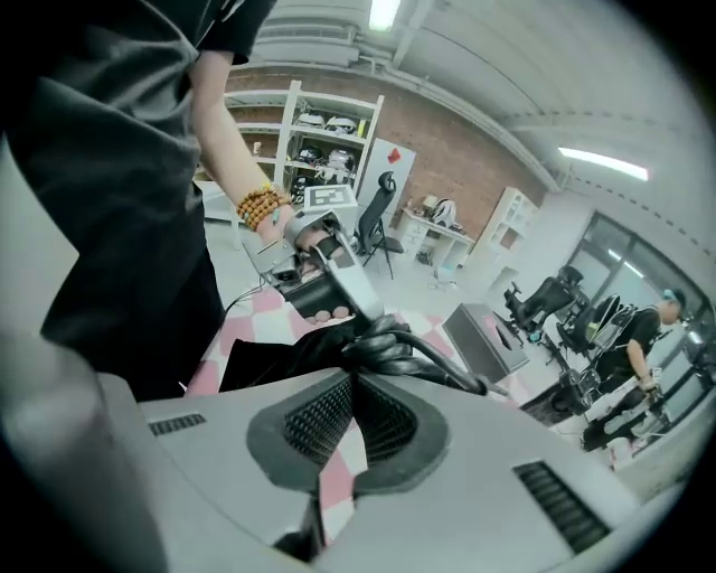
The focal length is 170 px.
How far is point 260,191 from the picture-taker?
18.7 cm

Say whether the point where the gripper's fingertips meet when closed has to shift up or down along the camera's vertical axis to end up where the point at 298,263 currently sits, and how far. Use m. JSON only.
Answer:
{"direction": "up", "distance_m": 0.078}

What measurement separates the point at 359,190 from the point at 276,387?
2.32m

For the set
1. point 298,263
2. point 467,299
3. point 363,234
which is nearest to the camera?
point 298,263

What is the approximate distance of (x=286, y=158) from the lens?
1.81m

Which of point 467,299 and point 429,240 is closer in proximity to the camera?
point 467,299

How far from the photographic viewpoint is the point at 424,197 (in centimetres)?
262.2

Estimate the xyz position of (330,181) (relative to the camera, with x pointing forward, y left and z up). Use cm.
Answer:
(189.5, 31.8, 127.2)

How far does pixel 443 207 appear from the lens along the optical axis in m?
2.28

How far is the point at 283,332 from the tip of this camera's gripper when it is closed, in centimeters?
25.1

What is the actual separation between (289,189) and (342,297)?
252.3cm

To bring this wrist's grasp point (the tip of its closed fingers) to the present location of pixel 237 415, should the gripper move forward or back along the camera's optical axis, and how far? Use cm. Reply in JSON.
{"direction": "back", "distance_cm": 6.0}

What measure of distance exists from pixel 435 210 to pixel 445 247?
645 millimetres

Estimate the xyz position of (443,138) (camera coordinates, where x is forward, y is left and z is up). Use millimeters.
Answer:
(2036, -1401, 2356)

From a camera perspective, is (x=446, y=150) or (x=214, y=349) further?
(x=446, y=150)

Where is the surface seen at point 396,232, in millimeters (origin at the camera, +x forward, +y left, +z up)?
(2749, -679, 888)

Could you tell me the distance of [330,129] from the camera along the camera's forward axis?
1.60m

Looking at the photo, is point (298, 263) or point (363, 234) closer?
point (298, 263)

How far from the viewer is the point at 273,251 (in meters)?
0.18

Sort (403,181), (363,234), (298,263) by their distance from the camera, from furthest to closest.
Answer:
1. (403,181)
2. (363,234)
3. (298,263)

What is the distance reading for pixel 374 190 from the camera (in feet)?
6.62

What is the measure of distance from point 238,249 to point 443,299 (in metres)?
2.81

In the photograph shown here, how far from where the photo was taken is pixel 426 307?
1952 mm

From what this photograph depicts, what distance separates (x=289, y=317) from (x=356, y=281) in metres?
0.24

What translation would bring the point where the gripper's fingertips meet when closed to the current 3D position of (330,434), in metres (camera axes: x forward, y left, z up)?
(-0.028, 0.008, -0.033)

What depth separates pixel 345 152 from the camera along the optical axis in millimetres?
1771

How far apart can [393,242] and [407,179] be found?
130.5cm
